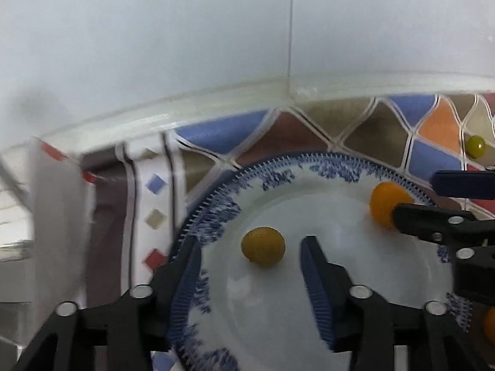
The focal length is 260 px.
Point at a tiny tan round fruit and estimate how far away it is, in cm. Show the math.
Pixel: (261, 244)
Opposite edges: (244, 236), (283, 255)
Apparent span = √((283 - 244)² + (255 - 236)²) = 43 px
True span ≈ 2.8 cm
Distance from the camera = focal length · true span / apparent span = 260 · 2.8 / 43 = 16.9 cm
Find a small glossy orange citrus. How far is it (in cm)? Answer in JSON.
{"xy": [388, 194], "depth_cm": 17.2}
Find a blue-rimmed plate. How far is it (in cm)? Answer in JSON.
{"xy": [249, 345], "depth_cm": 12.9}
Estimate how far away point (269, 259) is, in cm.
15.9
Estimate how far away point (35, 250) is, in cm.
11.4
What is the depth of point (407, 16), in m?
0.20
